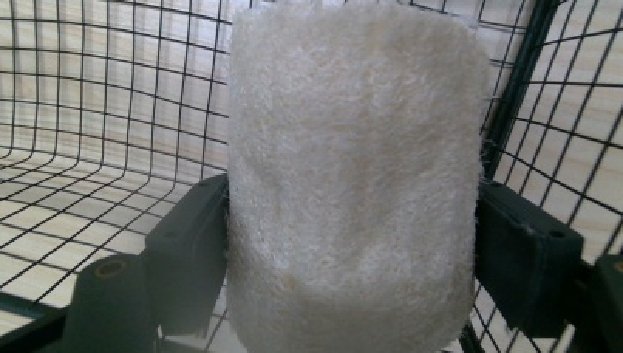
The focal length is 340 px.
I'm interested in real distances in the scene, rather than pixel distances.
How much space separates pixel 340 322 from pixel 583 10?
0.453 feet

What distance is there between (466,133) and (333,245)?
35 mm

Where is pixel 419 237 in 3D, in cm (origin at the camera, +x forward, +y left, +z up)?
(6.9, -2.2, -1.3)

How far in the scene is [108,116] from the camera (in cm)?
16.2

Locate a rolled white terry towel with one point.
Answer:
[351,181]

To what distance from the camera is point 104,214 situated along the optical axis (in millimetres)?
179

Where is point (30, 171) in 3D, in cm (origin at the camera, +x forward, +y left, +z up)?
(17.9, 15.1, 0.3)

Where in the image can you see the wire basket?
(82,106)

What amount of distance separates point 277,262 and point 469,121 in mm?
49

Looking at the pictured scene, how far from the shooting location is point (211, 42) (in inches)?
5.66

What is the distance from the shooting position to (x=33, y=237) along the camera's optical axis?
0.193 m

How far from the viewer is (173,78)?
151 mm

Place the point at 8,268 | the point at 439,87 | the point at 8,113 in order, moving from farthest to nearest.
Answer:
1. the point at 8,268
2. the point at 8,113
3. the point at 439,87

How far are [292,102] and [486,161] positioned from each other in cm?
10.8

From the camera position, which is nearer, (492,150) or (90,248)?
(492,150)

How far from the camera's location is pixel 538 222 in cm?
7.0

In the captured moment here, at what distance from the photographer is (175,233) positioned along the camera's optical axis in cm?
7.0

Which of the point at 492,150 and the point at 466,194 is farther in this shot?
the point at 492,150

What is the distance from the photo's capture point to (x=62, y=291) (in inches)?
7.89
